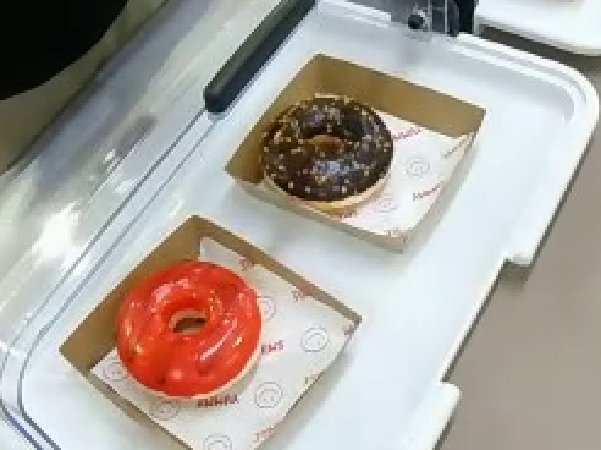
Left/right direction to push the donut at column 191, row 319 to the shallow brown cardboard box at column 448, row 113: right.
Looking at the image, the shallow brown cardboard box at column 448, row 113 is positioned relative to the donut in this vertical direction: up.
